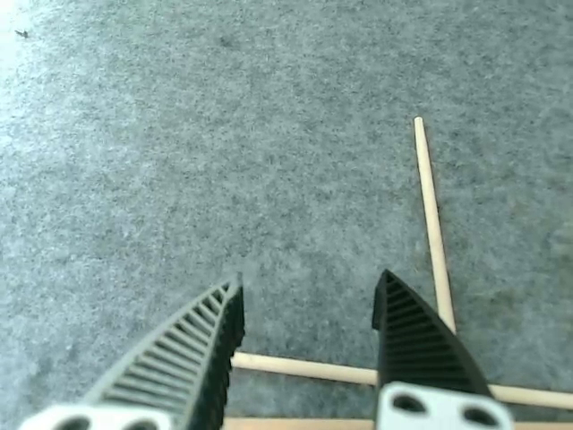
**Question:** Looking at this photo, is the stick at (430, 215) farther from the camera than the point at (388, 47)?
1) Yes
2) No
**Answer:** 2

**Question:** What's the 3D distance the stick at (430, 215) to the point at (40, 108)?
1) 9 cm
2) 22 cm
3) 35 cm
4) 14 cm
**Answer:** 2

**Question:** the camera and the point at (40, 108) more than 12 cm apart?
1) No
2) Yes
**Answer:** 2

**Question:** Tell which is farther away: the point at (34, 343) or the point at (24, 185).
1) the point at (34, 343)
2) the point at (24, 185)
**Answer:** 2

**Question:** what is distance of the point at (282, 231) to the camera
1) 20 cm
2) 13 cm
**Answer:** 1

